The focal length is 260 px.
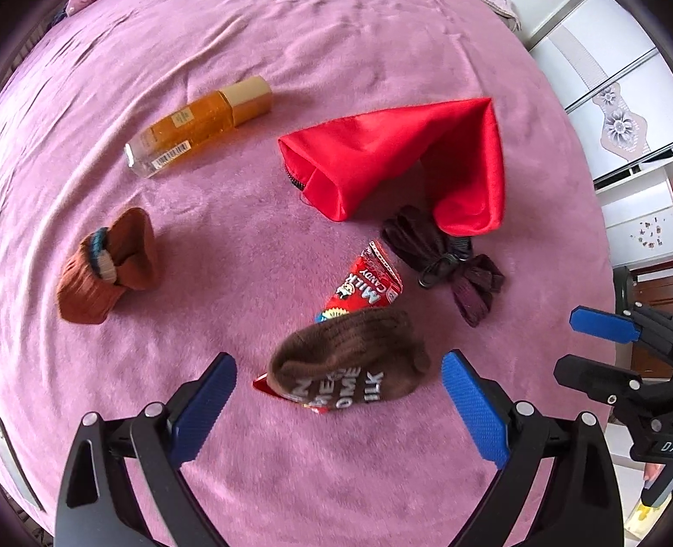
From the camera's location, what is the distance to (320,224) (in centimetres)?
17.6

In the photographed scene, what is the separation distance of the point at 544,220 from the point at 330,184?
25.2 centimetres

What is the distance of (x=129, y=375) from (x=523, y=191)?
0.391 metres

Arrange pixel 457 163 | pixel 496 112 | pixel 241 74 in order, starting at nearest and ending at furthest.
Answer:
1. pixel 457 163
2. pixel 241 74
3. pixel 496 112

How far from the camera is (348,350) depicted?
12.6 cm

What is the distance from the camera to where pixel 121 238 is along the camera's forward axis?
0.398ft

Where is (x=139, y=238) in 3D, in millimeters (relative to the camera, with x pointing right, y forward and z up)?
(-123, 131, 23)

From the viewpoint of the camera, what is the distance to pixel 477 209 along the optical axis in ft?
0.461

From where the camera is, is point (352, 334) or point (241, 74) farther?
point (241, 74)

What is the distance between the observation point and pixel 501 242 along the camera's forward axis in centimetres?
20.3

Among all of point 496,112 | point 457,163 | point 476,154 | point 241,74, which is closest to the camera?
point 476,154

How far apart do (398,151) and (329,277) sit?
0.293 feet

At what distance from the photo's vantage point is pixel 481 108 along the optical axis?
105 millimetres

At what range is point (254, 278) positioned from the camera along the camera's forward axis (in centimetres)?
16.2

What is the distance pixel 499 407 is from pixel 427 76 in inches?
12.41

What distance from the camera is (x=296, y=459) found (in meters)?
0.144

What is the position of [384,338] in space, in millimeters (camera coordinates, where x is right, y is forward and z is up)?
(26, 141, -36)

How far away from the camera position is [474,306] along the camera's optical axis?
166 mm

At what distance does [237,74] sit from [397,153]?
0.191 m

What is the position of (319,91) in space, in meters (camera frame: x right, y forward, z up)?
(-0.015, 0.196, 0.163)

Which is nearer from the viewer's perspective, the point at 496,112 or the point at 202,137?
the point at 202,137

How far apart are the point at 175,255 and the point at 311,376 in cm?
12.0

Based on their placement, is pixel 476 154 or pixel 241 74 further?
pixel 241 74
